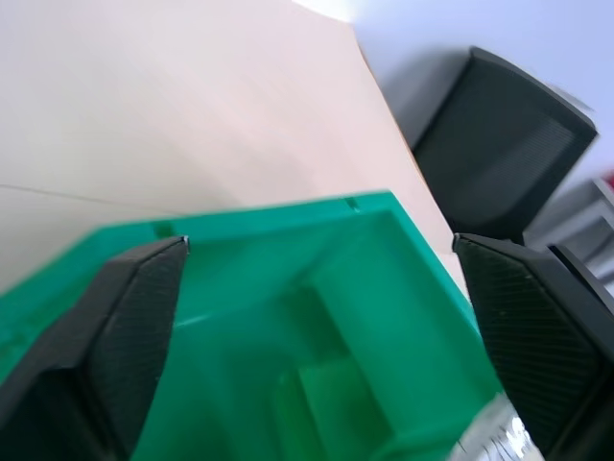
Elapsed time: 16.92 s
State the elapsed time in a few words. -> 16.92 seconds
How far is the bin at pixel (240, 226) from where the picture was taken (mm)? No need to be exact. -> about 151 mm
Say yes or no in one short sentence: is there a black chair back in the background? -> Yes, a black chair back is visible in the background.
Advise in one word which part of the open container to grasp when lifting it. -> Rim
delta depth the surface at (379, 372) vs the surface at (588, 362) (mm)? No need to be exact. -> about 166 mm
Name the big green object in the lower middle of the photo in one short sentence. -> It is a green plastic bin.
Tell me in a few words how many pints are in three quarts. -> Six pints
